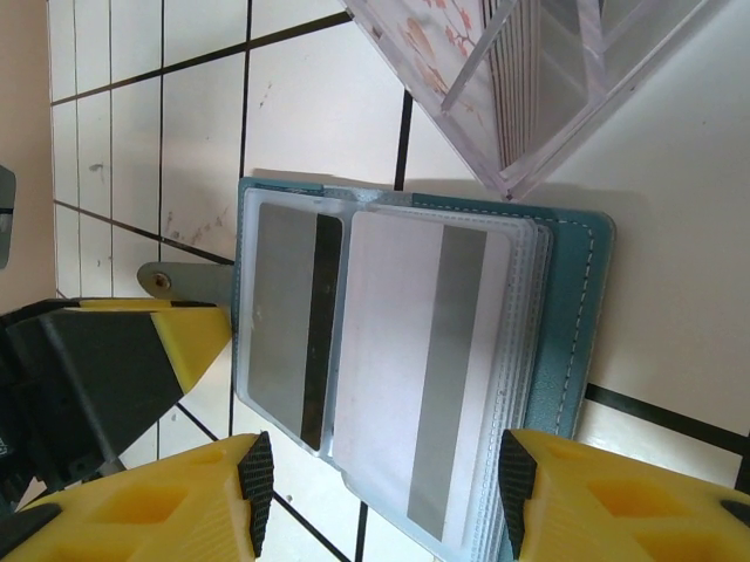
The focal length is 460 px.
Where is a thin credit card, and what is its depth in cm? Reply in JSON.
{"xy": [298, 254], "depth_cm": 17.1}
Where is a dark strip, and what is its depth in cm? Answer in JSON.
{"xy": [704, 432], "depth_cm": 9.3}
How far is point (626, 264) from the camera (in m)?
0.10
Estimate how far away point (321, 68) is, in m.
0.17
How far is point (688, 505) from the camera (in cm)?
6.1
